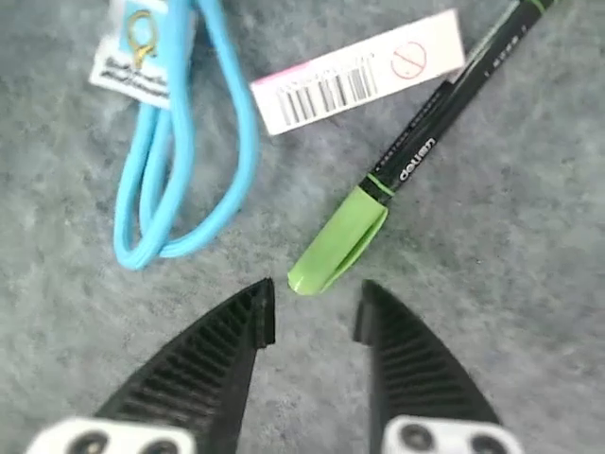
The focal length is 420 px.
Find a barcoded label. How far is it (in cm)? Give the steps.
Pixel: (359, 71)
Endpoints: (259, 111), (461, 36)
Span in the image = √((461 − 259)² + (111 − 36)²) = 215 px
Actual span ≈ 6.1 cm
Depth = focal length × actual span ÷ span in the image = 420 × 6.1 ÷ 215 = 11.9 cm
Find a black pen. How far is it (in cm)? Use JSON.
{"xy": [425, 137], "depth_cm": 13.6}
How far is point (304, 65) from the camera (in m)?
0.122
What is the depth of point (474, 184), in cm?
14.3
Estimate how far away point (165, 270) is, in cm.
15.2
